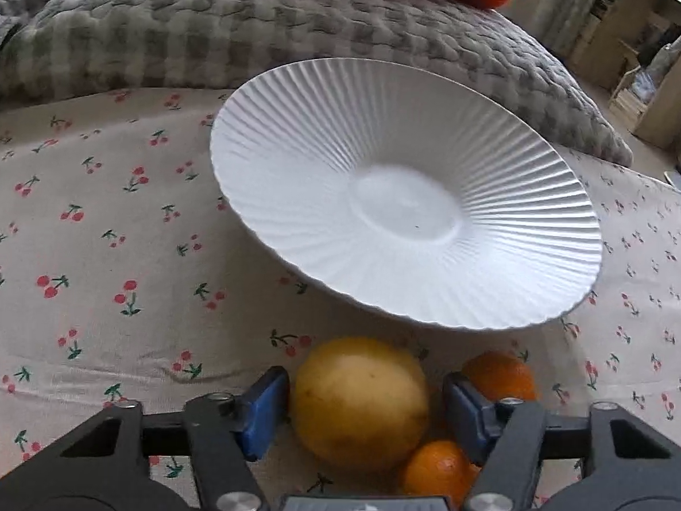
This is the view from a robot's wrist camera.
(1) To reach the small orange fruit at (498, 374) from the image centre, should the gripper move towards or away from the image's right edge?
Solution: Towards.
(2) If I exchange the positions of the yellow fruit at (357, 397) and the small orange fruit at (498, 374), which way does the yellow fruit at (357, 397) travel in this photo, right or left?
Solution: Right.
